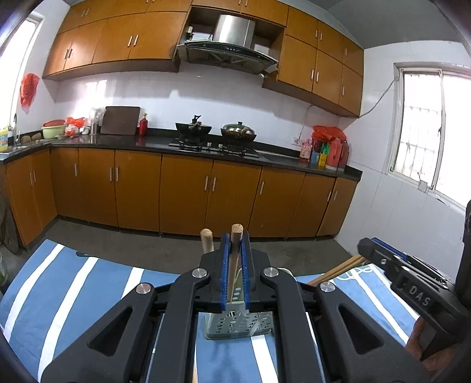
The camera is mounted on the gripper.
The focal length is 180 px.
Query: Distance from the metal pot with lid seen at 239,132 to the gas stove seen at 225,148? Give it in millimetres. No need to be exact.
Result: 173
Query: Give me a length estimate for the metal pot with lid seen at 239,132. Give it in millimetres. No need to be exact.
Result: 297
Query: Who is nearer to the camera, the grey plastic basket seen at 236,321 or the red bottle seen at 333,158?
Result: grey plastic basket
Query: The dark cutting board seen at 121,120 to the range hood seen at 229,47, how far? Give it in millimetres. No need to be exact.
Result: 1213
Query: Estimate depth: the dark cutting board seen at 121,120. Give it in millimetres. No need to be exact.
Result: 1452
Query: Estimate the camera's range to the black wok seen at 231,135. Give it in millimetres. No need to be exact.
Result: 1476
